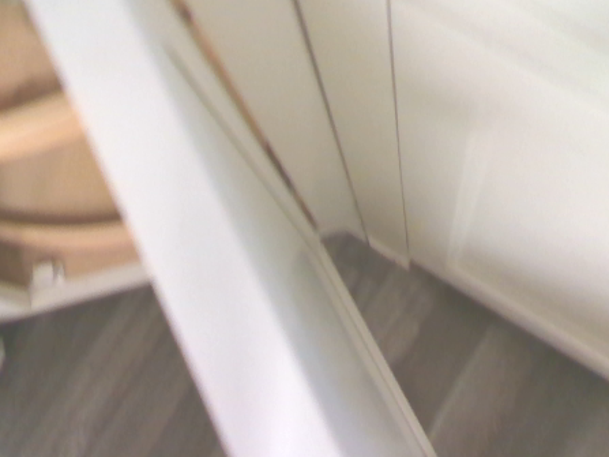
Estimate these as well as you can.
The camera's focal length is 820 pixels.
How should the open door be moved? Slowly, swinging it on its hinges.
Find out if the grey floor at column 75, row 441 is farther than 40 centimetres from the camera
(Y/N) Y
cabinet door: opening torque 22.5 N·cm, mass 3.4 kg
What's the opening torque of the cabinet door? The cabinet door's opening torque is 22.5 N·cm.
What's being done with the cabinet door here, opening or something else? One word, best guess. Opening
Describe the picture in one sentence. A slightly blurry view of an open white cabinet door over a grey wood-look floor, with rounded wooden shelves inside at the left and white panels at the right.
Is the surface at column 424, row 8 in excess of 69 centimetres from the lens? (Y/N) N
